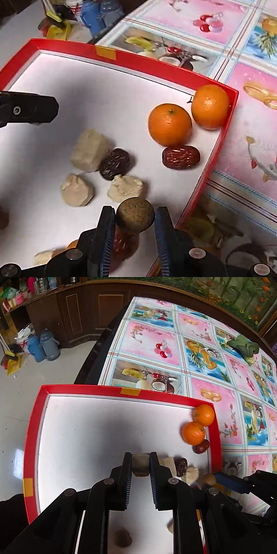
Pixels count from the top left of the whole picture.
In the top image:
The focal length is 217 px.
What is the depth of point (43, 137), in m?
0.200
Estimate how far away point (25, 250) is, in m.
0.160
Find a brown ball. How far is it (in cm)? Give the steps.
Location: (135, 214)
Opposite edges: (135, 197), (135, 234)
Apparent size = 234 - 197 = 37 px
True size ~ 2.1 cm
Depth = focal length * true size / apparent size = 217 * 2.1 / 37 = 12.3 cm
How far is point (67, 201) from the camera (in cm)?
15.9
